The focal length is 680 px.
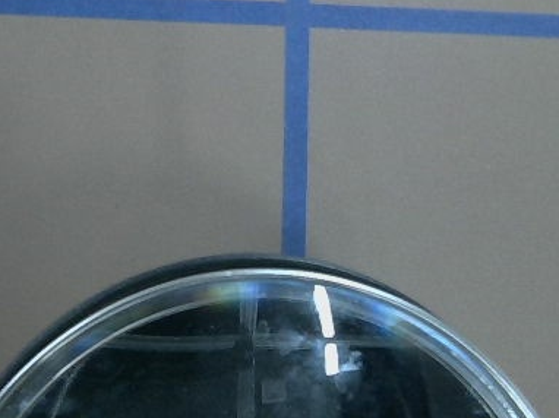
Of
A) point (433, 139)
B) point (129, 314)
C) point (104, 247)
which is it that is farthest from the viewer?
point (433, 139)

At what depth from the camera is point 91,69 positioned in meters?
0.27

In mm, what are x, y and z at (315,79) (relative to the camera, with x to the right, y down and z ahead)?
(14, -53, 285)

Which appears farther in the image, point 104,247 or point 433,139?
point 433,139

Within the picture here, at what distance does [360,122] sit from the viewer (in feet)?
0.94

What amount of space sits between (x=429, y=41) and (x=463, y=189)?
2.49 inches

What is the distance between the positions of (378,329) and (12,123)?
164mm

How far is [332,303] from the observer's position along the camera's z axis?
0.673 ft

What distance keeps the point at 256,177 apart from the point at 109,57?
76 millimetres

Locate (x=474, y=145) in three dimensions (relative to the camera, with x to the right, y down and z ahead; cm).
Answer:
(8.1, -2.6, 29.3)

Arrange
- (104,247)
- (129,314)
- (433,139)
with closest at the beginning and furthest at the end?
(129,314)
(104,247)
(433,139)

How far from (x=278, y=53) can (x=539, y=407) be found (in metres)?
0.18

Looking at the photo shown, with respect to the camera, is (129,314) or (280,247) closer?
(129,314)

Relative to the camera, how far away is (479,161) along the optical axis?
292mm

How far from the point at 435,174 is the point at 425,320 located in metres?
0.10

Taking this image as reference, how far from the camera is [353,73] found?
0.945 feet

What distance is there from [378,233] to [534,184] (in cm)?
7.0

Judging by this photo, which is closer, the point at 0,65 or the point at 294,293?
the point at 294,293

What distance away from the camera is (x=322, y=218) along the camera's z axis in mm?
281

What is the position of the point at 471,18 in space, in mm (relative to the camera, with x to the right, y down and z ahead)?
(80, -79, 297)

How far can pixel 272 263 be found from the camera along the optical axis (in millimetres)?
200

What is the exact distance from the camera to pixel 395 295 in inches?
8.05

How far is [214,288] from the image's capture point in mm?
198
